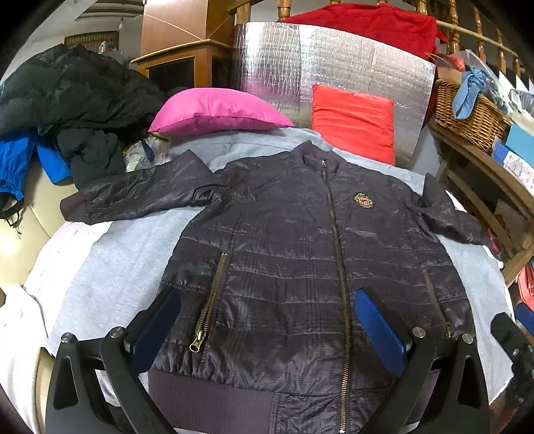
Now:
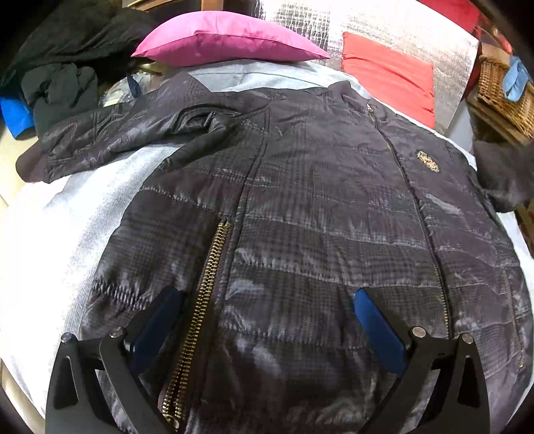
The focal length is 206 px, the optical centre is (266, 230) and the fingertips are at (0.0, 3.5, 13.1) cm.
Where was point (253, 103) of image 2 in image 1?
[237, 178]
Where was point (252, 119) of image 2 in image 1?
[236, 190]
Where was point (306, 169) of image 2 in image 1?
[266, 222]
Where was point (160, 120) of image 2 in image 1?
[182, 194]
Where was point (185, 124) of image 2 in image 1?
[198, 197]
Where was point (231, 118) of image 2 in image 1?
[224, 192]
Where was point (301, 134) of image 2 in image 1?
[267, 197]
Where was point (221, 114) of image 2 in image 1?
[218, 190]
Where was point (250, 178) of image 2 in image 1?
[235, 231]
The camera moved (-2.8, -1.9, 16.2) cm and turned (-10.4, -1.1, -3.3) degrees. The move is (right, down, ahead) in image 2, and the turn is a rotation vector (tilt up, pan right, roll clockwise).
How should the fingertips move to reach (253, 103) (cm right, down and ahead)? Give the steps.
Match in image 1: (237, 178)
Lens distortion: too large to triangulate
Estimated depth ≈ 24.4 cm
Right of the camera ≈ -1.9 cm
Down from the camera ≈ -17.5 cm
From the fingertips = (right, down, depth) − fingertips = (-1.9, -17.5, 24.4) − (0.0, 3.5, 13.1) = (-1.9, -21.0, 11.3) cm
Between the fingers? no
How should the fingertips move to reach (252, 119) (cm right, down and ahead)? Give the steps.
Match in image 1: (236, 190)
Lens distortion: too large to triangulate
Estimated depth ≈ 21.6 cm
Right of the camera ≈ -1.7 cm
Down from the camera ≈ -13.1 cm
From the fingertips = (right, down, depth) − fingertips = (-1.7, -13.1, 21.6) − (0.0, 3.5, 13.1) = (-1.7, -16.6, 8.5) cm
Between the fingers? no
